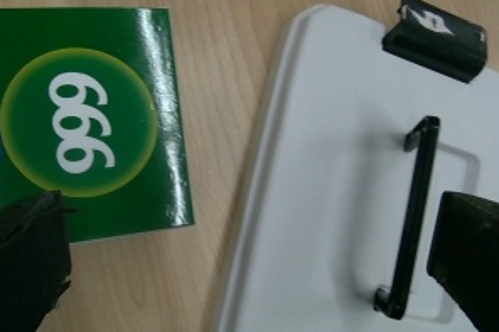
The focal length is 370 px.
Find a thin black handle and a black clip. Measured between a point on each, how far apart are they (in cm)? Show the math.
Thin black handle: pixel (388, 300), depth ~ 18.0 cm
Black clip: pixel (440, 42), depth ~ 21.8 cm
Gap in the image plane ~ 15.0 cm
Depth gap = 21.8 - 18.0 = 3.8 cm
Total distance = sqrt(gap in the image plane**2 + depth gap**2) = sqrt(15.0**2 + 3.8**2) = 15.5 cm
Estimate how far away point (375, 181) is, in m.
0.216
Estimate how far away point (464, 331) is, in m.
0.228
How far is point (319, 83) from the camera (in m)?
0.209
